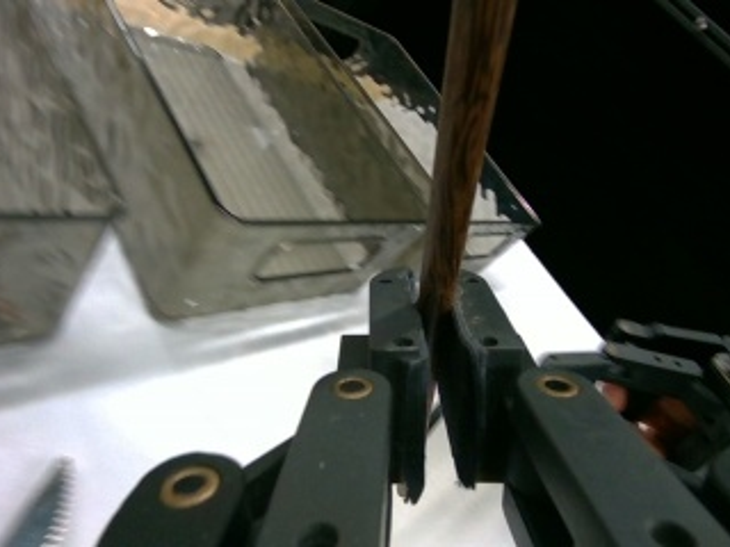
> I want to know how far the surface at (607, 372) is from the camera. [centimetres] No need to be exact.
About 23cm from the camera.
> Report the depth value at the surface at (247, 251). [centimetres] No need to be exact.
Close to 22cm.
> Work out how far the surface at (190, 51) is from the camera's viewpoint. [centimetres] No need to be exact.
About 41cm.
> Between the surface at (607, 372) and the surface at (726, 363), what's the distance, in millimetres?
The distance is about 60mm.
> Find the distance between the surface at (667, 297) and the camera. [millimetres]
1069mm.
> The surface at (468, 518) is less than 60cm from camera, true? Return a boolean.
True
